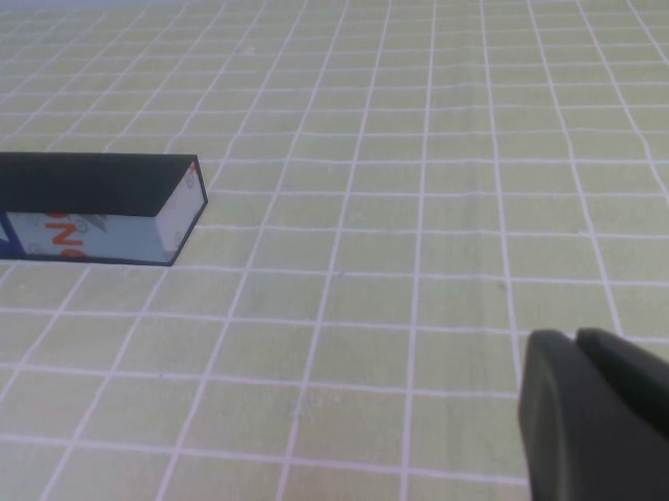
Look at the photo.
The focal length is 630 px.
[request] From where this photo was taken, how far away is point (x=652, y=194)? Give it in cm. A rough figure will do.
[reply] Approximately 38 centimetres.
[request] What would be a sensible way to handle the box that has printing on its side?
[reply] Grip it gently, without crushing it
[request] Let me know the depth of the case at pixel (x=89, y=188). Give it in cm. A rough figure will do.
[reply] Approximately 37 centimetres.
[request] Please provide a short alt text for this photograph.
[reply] Black-topped box on a tiled surface
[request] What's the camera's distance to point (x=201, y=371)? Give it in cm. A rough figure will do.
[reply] Approximately 30 centimetres.
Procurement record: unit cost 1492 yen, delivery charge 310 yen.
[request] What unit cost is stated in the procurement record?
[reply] 1492 yen
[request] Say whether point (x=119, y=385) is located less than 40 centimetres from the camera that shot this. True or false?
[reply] True.
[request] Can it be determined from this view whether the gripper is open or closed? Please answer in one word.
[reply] No
